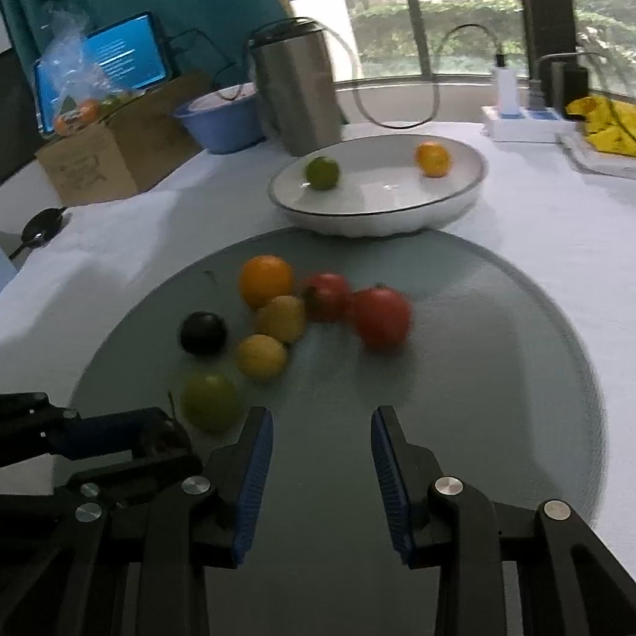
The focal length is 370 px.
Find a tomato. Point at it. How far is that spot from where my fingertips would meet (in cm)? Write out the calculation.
Where the fingertips would meet: pixel (323, 420), depth ≈ 12.9 cm
Tomato: pixel (380, 310), depth ≈ 17.0 cm
Ahead = object depth − fingertip depth = 17.0 − 12.9 = 4.1 cm
Right of the fingertips ≈ 2.7 cm
Down from the fingertips ≈ -4.1 cm
Distance = √(ahead² + right² + down²) = √(4.1² + 2.7² + (-4.1)²) = 6.4 cm
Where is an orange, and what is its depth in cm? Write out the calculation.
Location: (264, 278)
Edges: (239, 290), (291, 267)
Span in the image = √((291 − 239)² + (290 − 267)²) = 57 px
Real span ≈ 3.4 cm
Depth = focal length × real span ÷ span in the image = 370 × 3.4 ÷ 57 = 22.1 cm
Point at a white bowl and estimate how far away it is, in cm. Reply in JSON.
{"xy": [384, 195], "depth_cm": 29.2}
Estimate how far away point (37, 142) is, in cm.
46.1
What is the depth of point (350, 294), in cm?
19.7
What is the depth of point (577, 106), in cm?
27.0
